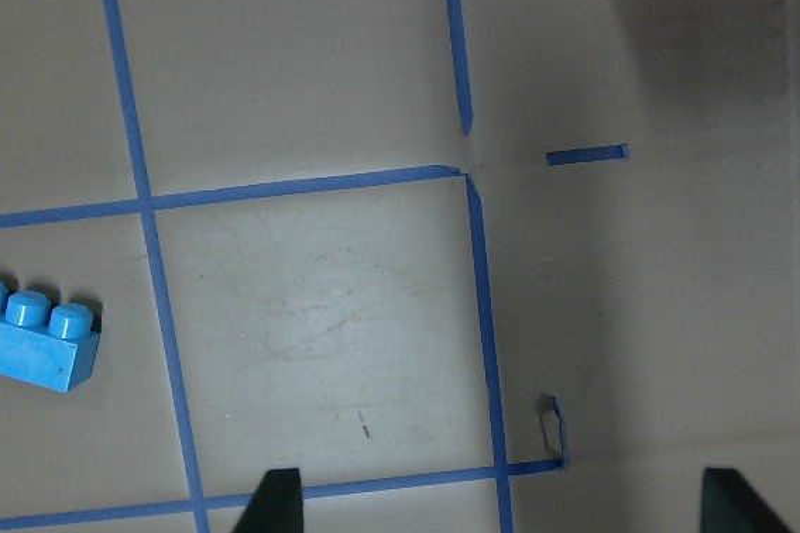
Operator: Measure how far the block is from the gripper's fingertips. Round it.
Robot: The block sits 17 inches from the gripper's fingertips.
